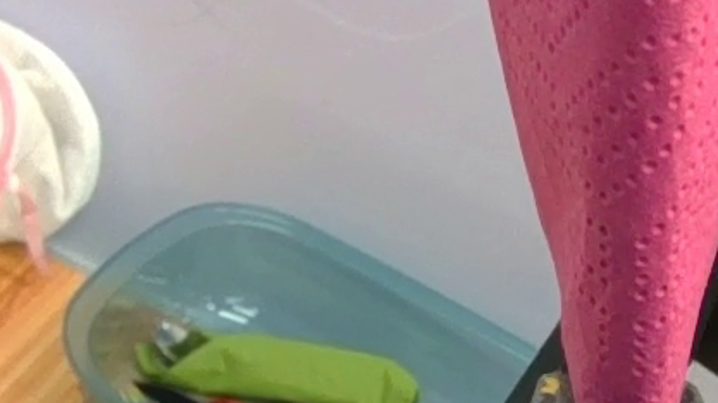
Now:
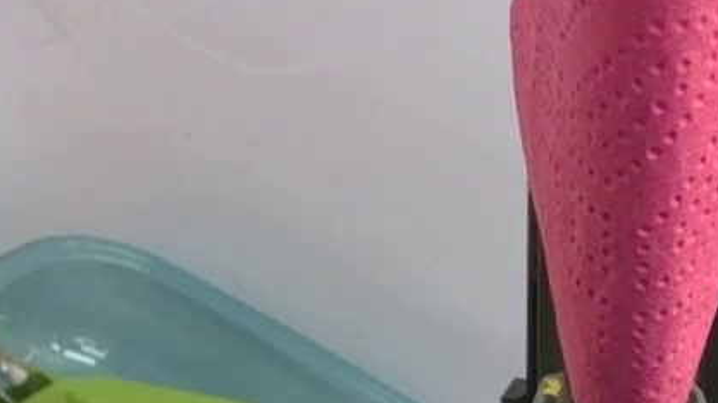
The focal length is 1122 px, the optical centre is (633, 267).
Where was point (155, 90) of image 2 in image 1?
[292, 61]
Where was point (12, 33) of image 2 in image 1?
[161, 13]
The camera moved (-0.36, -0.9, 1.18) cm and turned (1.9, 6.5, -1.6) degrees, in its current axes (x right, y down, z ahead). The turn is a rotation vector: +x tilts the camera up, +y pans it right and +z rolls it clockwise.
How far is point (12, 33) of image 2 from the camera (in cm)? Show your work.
Same point in image 1: (161, 13)
Lens distortion: small
With the camera's turn undone = (161, 13) rotated by (-1.9, -6.5, 1.6) degrees = (15, 23)
Shift in y = 23 - 33 = -10 px
Pixels from centre = 23 - 267 = -244 px
Depth = (focal length * move down - pixels from centre * move ahead) / shift = (1122 * (-0.9) - (-244) * 1.18) / (-10) = (-1009.8 - (-287.92)) / (-10) = -721.88 / (-10) = 72.2 cm
